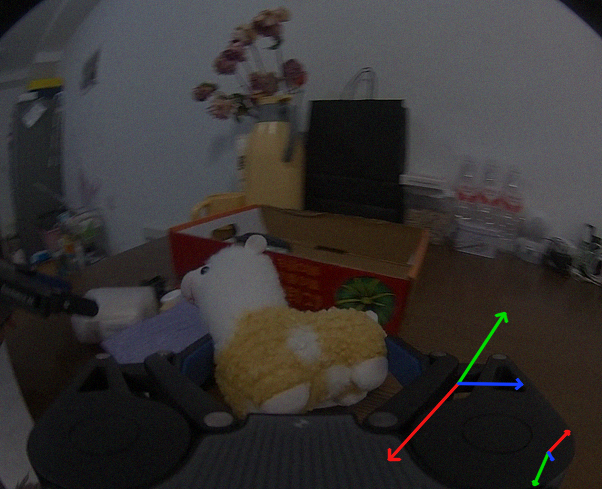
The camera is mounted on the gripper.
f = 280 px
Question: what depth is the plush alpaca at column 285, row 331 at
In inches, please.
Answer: 4 in.

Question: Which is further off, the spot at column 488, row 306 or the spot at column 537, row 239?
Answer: The spot at column 537, row 239.

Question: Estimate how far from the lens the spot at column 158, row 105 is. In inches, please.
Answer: 39 in.

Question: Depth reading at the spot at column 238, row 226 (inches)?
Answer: 20 in.

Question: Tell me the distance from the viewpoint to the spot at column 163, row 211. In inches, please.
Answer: 46 in.

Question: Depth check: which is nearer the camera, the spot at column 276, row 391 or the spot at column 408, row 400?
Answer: The spot at column 408, row 400.

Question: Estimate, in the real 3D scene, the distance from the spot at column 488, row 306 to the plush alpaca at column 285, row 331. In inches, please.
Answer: 14 in.

